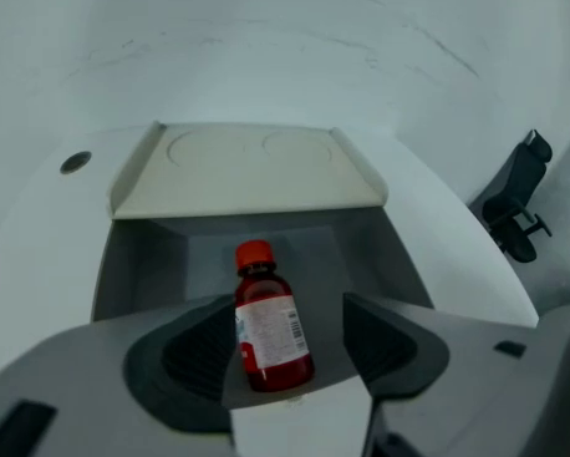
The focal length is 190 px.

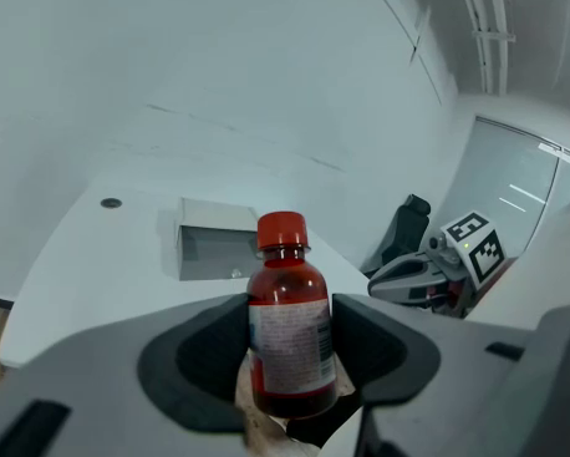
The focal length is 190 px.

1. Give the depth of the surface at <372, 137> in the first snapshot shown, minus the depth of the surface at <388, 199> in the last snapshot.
-113 cm
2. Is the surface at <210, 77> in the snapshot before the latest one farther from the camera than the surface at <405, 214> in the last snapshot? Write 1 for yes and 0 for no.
0
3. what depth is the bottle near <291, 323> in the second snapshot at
9 cm
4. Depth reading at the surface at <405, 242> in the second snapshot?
190 cm
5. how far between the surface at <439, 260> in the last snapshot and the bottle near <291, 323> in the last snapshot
26 cm
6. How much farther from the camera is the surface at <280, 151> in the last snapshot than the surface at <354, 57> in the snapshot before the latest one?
48 cm
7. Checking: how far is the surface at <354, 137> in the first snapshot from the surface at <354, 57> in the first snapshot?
18 cm
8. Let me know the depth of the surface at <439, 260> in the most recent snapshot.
22 cm
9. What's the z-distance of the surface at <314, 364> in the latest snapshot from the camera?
8 cm
